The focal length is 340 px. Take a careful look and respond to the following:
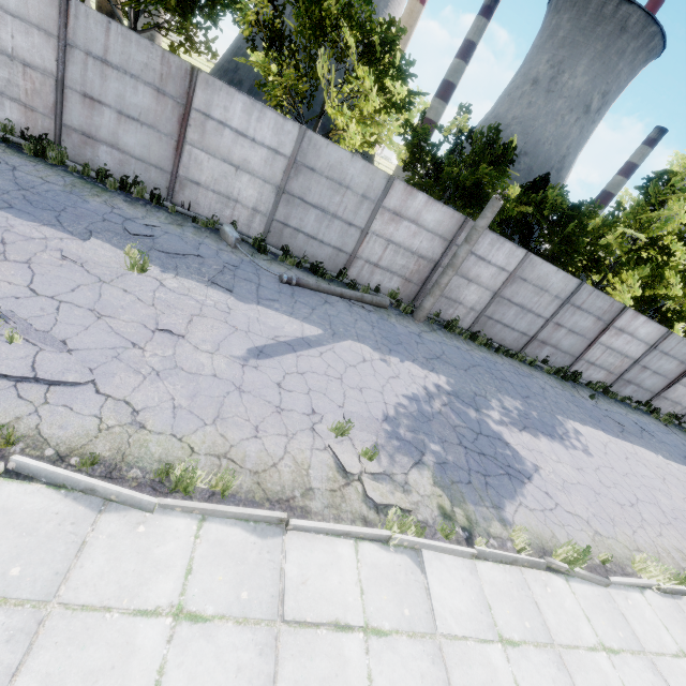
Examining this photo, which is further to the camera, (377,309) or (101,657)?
(377,309)

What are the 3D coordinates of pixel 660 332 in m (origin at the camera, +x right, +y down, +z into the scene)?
(14.27, -0.46, 15.40)

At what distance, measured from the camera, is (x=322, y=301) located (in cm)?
1016

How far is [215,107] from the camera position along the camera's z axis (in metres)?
9.48

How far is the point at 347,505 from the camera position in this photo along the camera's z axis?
4.98m

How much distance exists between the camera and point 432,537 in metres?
5.21

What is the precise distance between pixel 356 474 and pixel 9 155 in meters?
11.4

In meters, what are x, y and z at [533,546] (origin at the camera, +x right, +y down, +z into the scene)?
(3.35, 3.58, 6.05)

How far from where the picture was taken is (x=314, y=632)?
140 inches

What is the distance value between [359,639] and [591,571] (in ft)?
16.6

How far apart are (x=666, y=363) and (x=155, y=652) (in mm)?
21713

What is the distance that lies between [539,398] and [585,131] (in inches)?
3452

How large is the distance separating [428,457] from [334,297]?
5879 millimetres

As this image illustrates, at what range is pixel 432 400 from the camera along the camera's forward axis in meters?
8.50

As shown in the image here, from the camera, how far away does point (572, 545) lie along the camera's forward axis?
5.98 meters

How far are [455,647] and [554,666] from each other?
1.59m

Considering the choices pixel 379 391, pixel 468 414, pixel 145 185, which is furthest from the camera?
pixel 145 185

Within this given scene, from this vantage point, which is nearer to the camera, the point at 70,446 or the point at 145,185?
the point at 70,446

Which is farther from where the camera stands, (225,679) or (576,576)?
(576,576)

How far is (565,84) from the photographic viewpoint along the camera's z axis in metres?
67.6

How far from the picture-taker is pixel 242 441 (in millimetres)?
5035

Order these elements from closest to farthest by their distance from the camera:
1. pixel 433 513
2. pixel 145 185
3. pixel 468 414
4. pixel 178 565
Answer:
pixel 178 565 < pixel 433 513 < pixel 468 414 < pixel 145 185

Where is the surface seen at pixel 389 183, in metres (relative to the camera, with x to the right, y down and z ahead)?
(1.48, -5.06, 10.91)
